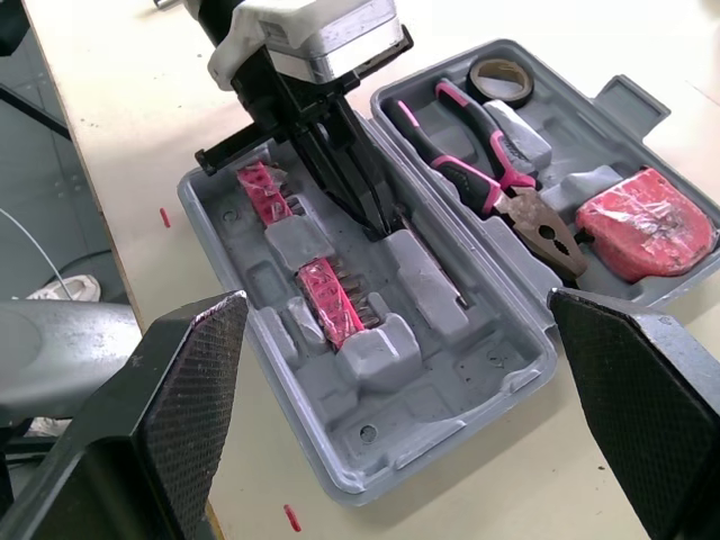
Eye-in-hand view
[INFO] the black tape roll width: 0.044 m
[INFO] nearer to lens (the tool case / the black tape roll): the tool case
